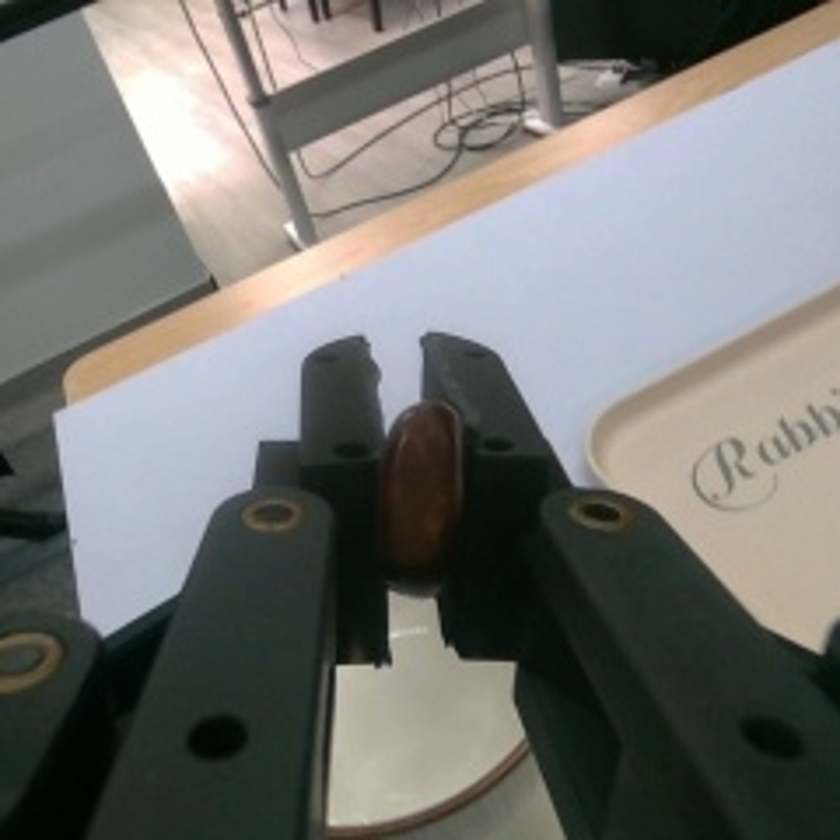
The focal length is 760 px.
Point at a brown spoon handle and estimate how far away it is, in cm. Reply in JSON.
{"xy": [418, 491], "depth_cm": 8.7}
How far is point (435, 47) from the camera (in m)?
1.869
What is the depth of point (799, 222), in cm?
39.5
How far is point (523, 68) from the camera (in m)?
2.419
